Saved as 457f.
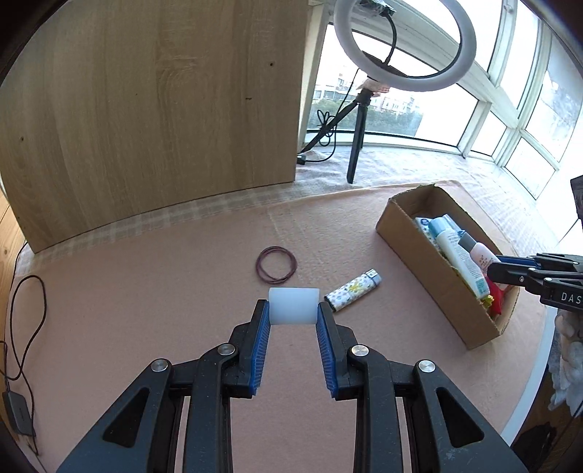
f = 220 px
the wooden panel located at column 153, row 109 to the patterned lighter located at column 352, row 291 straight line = 34.8 centimetres.
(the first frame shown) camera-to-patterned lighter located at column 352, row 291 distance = 25.3 centimetres.
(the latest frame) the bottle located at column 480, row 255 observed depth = 14.7 centimetres.
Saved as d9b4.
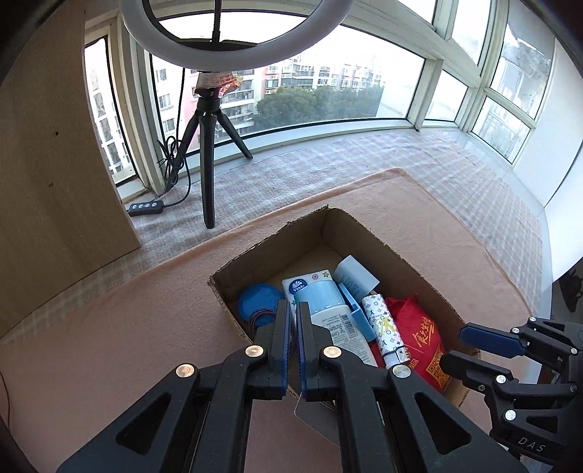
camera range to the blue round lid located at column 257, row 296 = 22.4 centimetres.
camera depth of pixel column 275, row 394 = 6.3 centimetres.
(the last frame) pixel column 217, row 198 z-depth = 34.5 centimetres.
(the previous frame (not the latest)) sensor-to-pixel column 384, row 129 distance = 58.7 centimetres.
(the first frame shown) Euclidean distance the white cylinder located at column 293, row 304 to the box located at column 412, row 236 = 23.1 centimetres.
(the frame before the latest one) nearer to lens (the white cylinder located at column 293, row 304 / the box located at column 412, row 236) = The white cylinder.
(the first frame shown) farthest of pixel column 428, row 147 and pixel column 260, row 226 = Pixel column 428, row 147.
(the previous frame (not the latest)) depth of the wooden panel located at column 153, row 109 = 21.1 centimetres.
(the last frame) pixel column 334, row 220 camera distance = 26.7 centimetres.
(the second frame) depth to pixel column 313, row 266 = 27.5 centimetres.
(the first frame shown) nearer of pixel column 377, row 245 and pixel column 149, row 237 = Pixel column 149, row 237.
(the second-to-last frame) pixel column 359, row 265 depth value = 29.1 centimetres.
